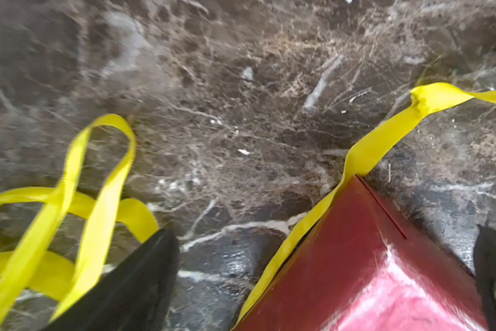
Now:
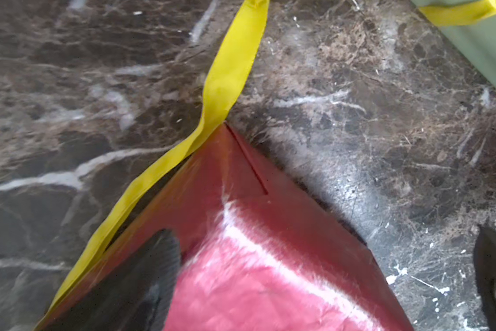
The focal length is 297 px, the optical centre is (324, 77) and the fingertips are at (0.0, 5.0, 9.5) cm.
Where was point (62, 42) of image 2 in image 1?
[295, 129]
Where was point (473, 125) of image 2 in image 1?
out of view
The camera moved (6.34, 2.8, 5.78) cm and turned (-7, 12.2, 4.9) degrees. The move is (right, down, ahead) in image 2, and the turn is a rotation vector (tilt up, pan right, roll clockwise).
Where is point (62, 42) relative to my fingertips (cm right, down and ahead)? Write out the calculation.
In image 1: (295, 129)
Lens distortion: small
Corrected for the turn = (295, 129) rotated by (7, -12.2, -4.9) degrees = (233, 99)
Shift in x = 233 − 62 = 171 px
Pixels from centre = 233 − 324 = -91 px
Depth = (focal length × move right − pixels from centre × move ahead) / shift = (297 × 6.34 − (-91) × 5.78) / 171 = (1882.98 − (-525.98)) / 171 = 2408.96 / 171 = 14.1 cm
Right of the camera = (x − centre x) × depth / focal length = (62 − 324) × 14.1 / 297 = -12.4 cm
Down from the camera = (y − centre y) × depth / focal length = (42 − 77) × 14.1 / 297 = -1.7 cm
Offset = (right, down, depth) − fingertips = (-12.4, -1.7, 14.1) − (0.0, 5.0, 9.5) = (-12.4, -6.7, 4.6) cm
Is that point where the fingertips would close? no
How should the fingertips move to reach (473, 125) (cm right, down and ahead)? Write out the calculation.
In image 1: out of view, so can't triangulate
Estimated depth ≈ 22.6 cm
Right of the camera ≈ 11.3 cm
Down from the camera ≈ 3.4 cm
Offset = (right, down, depth) − fingertips = (11.3, 3.4, 22.6) − (0.0, 5.0, 9.5) = (11.3, -1.6, 13.1) cm
Is that point where the fingertips would close? no
